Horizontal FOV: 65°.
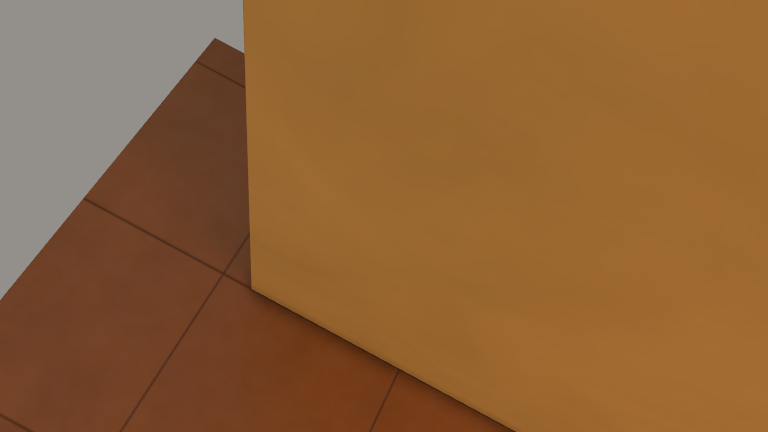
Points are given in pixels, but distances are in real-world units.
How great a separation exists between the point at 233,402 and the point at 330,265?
20.72 inches

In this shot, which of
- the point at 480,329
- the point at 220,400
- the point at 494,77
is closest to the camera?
the point at 494,77

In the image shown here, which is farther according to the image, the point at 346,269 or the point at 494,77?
the point at 346,269

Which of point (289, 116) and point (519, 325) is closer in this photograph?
point (289, 116)

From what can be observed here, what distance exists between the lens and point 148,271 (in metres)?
1.492

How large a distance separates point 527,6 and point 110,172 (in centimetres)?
138.7

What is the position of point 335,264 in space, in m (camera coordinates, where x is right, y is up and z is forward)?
(-0.087, -0.087, 1.091)

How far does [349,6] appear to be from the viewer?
526mm

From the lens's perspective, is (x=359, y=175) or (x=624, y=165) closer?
(x=624, y=165)

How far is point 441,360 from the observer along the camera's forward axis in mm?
1291

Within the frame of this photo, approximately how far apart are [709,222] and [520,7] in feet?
0.884

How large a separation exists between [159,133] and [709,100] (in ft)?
4.813

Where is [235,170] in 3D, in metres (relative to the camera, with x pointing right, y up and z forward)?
(-0.399, 0.122, 1.637)

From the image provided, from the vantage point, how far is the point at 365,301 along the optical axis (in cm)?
119.0

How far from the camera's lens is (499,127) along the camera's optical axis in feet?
1.871

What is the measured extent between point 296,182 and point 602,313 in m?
0.452

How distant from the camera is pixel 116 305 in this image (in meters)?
1.448

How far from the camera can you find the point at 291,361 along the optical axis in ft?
4.842

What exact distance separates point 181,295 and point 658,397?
42.21 inches

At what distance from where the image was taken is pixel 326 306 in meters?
1.346

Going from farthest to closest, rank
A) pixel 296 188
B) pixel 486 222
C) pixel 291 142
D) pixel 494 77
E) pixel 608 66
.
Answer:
pixel 296 188 → pixel 291 142 → pixel 486 222 → pixel 494 77 → pixel 608 66

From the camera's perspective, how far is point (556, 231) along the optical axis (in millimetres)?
674

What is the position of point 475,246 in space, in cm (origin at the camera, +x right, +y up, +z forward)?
(11.9, -4.0, 79.0)
